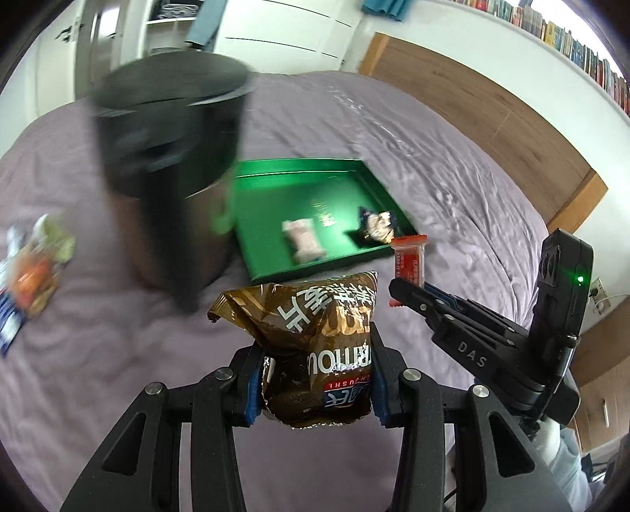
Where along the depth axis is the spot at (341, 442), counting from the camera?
I'd say 19.9 centimeters.
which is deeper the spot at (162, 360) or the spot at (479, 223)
The spot at (479, 223) is the more distant one.
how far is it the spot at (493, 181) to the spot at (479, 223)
Looks like 18.1 centimeters.
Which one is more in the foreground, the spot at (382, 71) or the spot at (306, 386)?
The spot at (306, 386), it seems.
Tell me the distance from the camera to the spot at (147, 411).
5.2 centimeters.
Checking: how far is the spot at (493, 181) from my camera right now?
Approximately 55.3 centimeters.
